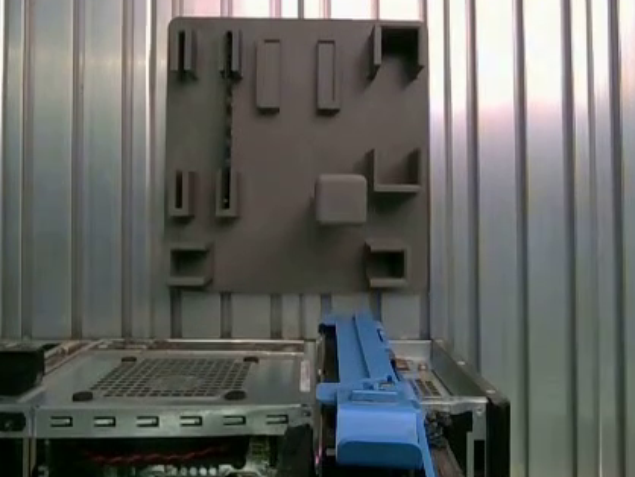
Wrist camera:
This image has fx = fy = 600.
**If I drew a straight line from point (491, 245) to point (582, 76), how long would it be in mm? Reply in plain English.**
That's roughly 158 millimetres.

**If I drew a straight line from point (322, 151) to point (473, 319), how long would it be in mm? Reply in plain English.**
That's roughly 181 millimetres.

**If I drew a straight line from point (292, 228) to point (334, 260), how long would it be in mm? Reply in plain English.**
That's roughly 42 millimetres.

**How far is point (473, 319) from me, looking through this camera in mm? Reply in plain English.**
485 millimetres or so.

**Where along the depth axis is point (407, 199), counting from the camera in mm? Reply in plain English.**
474 millimetres or so.

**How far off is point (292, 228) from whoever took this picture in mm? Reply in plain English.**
472 millimetres.

